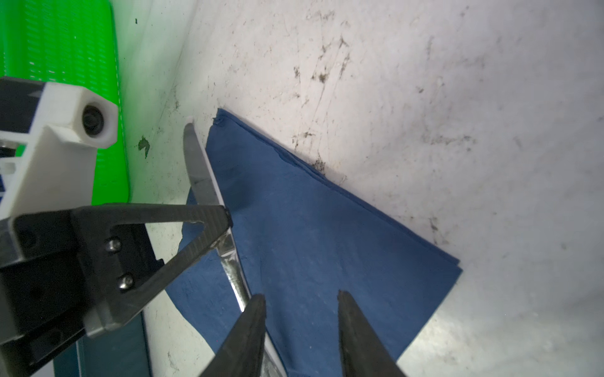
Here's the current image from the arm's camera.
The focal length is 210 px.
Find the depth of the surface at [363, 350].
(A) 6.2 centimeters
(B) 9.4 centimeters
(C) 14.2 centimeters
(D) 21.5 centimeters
(A)
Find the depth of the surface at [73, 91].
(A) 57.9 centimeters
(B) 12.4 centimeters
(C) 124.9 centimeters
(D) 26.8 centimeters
(B)
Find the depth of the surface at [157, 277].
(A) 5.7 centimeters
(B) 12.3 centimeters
(B)
